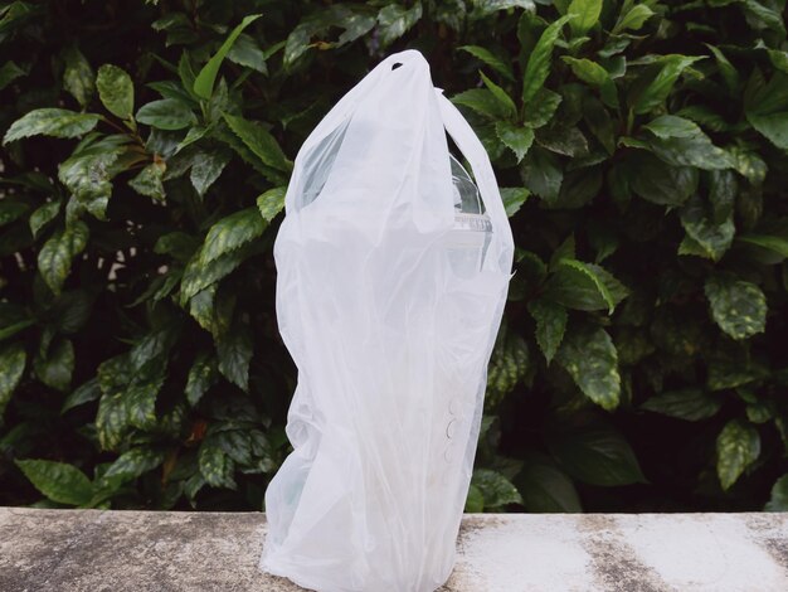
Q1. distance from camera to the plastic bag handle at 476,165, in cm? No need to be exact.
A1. 49 cm

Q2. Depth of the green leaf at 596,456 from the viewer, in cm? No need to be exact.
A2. 72 cm

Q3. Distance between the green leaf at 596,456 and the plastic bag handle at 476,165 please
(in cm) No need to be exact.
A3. 31 cm

